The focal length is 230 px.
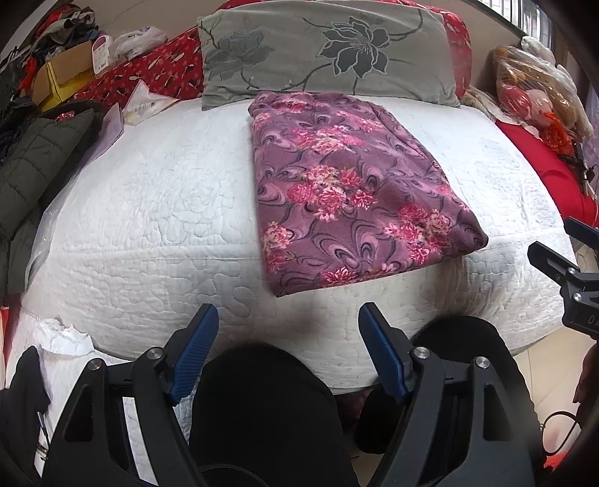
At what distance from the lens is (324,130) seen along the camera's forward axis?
22.7 centimetres

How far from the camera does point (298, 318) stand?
20.9 cm

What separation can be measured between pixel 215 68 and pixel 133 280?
0.46 metres

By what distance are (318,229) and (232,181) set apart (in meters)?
0.13

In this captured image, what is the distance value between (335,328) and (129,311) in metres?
0.23

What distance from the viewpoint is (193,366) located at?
75 millimetres

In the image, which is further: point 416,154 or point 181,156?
point 181,156

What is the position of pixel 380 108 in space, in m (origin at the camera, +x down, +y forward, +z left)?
(-0.208, 0.286, -0.135)

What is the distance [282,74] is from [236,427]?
1.813 ft

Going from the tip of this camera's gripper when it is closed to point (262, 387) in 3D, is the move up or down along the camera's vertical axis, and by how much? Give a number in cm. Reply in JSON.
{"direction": "down", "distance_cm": 8.1}

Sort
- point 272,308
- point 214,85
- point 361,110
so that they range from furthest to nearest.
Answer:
point 214,85
point 361,110
point 272,308

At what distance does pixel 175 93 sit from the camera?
1.666 ft

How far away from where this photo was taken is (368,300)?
205 mm

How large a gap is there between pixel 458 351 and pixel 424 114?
441 millimetres

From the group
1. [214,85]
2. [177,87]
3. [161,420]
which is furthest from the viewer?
[177,87]

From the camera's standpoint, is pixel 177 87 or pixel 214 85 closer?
pixel 214 85

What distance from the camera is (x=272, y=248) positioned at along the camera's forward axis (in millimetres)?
184

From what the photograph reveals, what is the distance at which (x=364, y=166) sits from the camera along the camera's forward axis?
19.7cm

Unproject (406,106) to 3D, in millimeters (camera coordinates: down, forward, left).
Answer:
(-299, 382, -247)

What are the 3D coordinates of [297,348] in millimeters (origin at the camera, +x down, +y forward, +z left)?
(104, 220, -7)

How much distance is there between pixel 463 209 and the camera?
0.597 feet

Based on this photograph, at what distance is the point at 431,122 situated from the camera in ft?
1.14

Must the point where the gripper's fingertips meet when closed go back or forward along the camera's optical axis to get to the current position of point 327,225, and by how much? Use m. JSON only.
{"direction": "forward", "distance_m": 0.059}

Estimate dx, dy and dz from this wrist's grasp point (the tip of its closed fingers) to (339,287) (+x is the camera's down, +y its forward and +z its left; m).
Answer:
(0.003, 0.075, -0.044)

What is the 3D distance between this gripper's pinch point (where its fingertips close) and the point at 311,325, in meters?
0.09

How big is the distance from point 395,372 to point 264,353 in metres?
0.16
